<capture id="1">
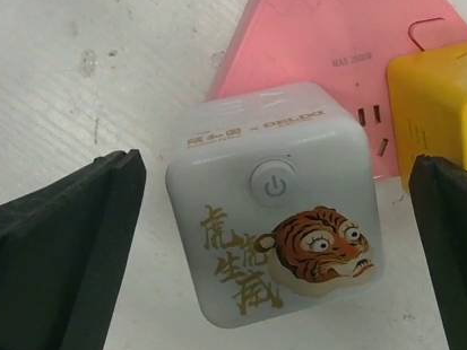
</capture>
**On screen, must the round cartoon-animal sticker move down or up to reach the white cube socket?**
up

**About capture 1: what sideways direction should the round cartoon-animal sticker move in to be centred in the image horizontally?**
left

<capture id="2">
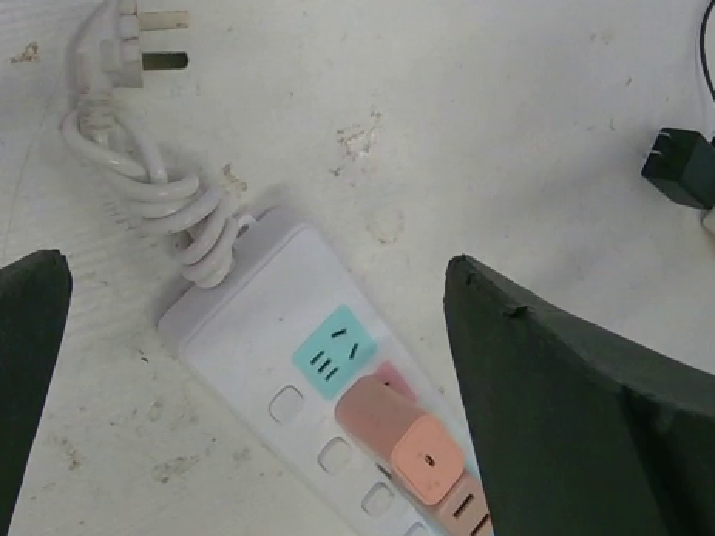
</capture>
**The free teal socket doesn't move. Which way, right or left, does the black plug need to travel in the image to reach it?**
left

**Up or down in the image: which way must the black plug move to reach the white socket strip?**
down

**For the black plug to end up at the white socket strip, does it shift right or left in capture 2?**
left

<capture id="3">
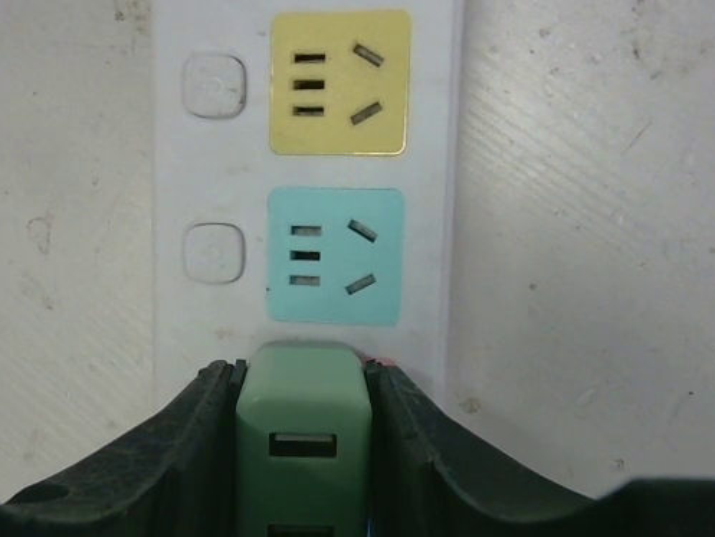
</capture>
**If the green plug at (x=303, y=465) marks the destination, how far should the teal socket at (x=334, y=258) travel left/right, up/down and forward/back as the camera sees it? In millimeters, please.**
left 7 mm / down 42 mm / back 42 mm

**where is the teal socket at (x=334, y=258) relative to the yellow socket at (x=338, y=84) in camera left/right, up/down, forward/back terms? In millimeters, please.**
left 1 mm / down 43 mm / forward 4 mm

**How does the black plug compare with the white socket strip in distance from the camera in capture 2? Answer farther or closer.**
farther

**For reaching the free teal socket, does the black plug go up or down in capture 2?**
down

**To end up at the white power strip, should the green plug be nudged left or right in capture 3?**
right

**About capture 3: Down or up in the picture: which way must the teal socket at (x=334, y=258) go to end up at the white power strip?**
up

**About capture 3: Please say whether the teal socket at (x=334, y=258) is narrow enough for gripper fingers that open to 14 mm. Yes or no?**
no

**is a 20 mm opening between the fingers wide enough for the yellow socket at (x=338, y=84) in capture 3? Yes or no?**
no

